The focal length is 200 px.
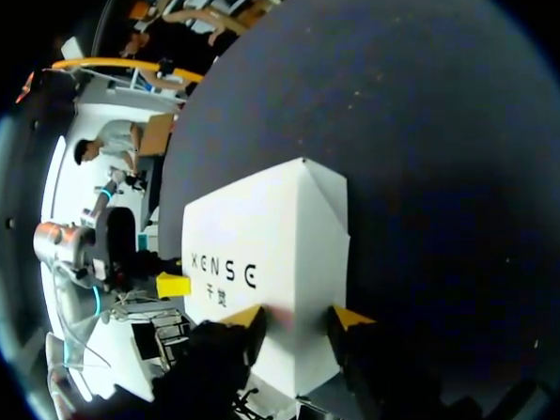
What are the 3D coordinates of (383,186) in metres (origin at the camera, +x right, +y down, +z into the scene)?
(0.060, -0.015, 0.104)

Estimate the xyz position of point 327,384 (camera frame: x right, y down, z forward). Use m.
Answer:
(0.036, 0.138, 0.107)

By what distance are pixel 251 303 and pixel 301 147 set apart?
123mm

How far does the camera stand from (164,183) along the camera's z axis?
620 millimetres

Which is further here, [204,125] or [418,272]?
[204,125]

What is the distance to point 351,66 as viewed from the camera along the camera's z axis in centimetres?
12.5

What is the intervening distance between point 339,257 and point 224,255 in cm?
8.3

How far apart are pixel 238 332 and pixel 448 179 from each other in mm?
127

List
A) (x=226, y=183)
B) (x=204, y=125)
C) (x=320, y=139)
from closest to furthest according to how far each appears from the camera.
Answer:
(x=320, y=139)
(x=226, y=183)
(x=204, y=125)

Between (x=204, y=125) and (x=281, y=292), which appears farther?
(x=204, y=125)

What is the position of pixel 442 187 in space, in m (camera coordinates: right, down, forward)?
(0.084, -0.015, 0.077)

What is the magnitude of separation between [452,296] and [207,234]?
0.614 feet

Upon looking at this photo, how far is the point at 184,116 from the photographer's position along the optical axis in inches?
22.31

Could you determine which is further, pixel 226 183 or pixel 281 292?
pixel 226 183

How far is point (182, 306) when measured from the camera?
38.2 cm

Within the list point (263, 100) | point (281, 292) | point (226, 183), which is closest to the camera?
point (281, 292)

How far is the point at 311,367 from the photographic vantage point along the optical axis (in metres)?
0.086

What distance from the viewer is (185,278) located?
0.201 meters

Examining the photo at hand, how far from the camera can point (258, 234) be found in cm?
11.2

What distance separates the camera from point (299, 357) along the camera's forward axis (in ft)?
0.274

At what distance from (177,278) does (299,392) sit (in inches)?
7.05

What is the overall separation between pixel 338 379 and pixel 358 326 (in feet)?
0.275

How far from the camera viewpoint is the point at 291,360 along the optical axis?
0.273 ft
